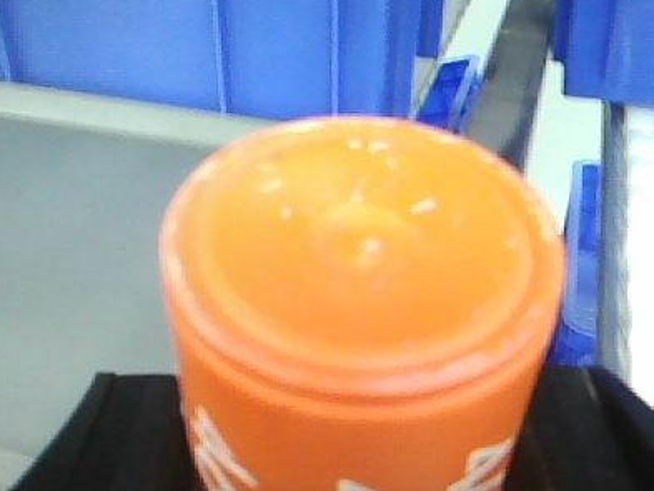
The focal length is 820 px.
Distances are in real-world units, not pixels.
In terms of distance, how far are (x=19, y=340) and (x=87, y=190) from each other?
0.370 ft

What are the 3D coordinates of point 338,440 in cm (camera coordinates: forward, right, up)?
(8.3, 0.1, -1.9)

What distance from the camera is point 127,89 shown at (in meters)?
0.475

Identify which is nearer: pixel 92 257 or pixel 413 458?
pixel 413 458

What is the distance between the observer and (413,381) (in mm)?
80

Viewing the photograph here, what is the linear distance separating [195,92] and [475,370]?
1.330 ft

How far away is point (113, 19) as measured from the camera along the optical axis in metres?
0.450

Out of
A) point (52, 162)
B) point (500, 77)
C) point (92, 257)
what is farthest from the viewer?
point (500, 77)

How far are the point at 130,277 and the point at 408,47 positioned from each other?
0.196 metres

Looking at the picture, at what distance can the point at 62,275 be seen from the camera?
0.357m

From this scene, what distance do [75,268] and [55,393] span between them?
0.076m

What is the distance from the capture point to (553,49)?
1.809 ft

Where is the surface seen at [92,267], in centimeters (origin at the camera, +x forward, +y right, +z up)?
(36.2, -10.2, -0.9)

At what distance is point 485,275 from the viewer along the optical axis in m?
0.089

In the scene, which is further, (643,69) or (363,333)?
(643,69)

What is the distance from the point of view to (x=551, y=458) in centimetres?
9.3

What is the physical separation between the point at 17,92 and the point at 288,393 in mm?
455

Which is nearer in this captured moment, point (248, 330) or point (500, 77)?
point (248, 330)

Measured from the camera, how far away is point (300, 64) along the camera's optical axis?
0.438 metres

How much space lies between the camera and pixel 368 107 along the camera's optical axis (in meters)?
0.442

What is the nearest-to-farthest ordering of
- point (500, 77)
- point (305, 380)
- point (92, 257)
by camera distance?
point (305, 380), point (92, 257), point (500, 77)

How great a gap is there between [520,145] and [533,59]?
0.381ft

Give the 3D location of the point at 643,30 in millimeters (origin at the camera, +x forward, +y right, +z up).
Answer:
(510, 199, 135)
